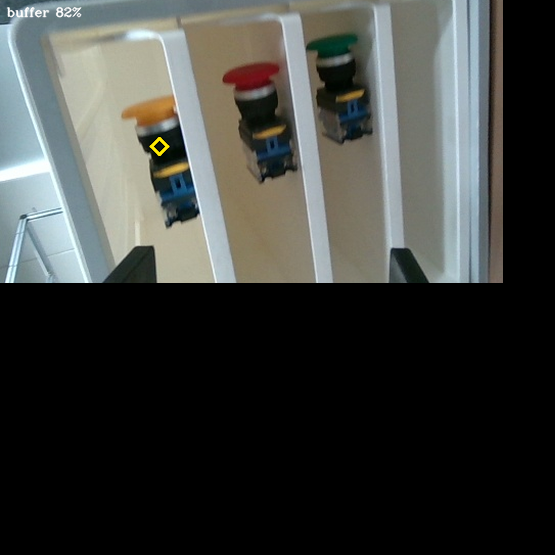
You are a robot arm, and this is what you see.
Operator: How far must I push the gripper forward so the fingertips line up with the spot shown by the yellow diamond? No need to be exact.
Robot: 3 inches.
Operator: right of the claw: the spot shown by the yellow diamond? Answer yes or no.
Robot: no
